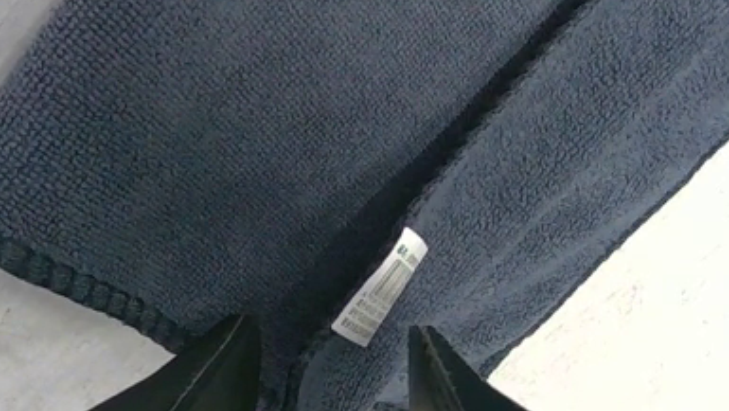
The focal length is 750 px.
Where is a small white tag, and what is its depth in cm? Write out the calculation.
Location: (366, 311)
Endpoints: (347, 338), (421, 239)
Apparent size = sqrt((421 - 347)^2 + (338 - 239)^2) = 124 px
Actual size ≈ 2.8 cm
Depth = focal length * actual size / apparent size = 750 * 2.8 / 124 = 16.9 cm
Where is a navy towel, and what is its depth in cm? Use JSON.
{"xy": [470, 17], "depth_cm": 14.7}
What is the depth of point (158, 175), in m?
0.14
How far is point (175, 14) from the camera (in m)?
0.12
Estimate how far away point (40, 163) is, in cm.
12.3
